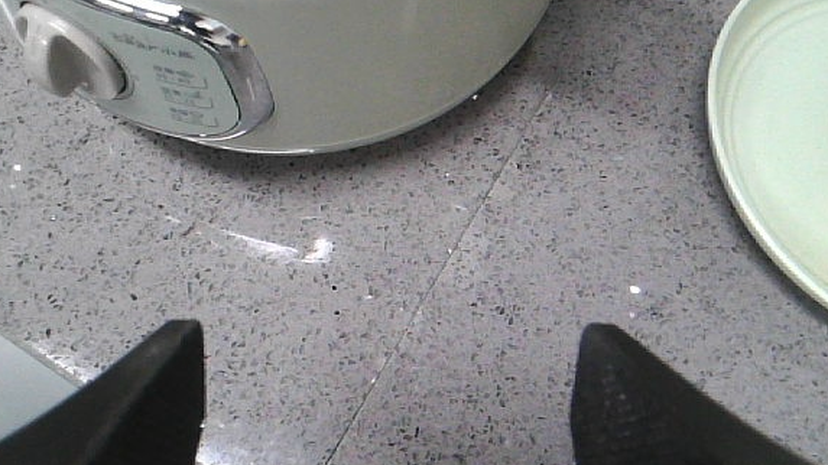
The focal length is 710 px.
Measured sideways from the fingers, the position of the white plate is 182 mm to the right.
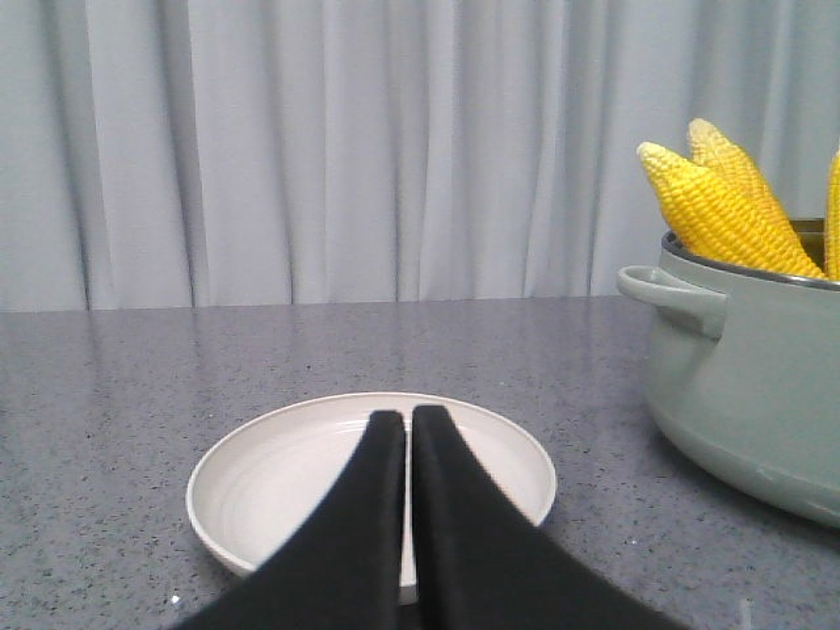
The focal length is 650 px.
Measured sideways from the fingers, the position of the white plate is 84 mm to the left.
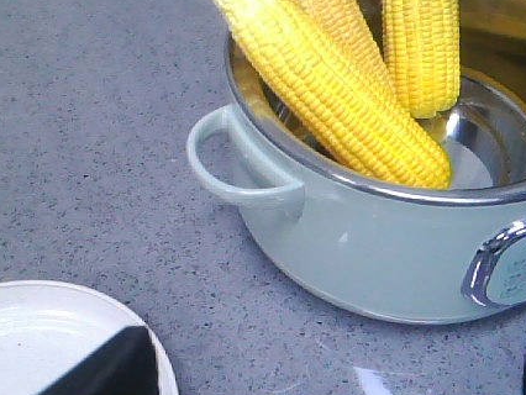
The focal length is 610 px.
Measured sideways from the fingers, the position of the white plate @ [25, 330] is 187 mm to the left.
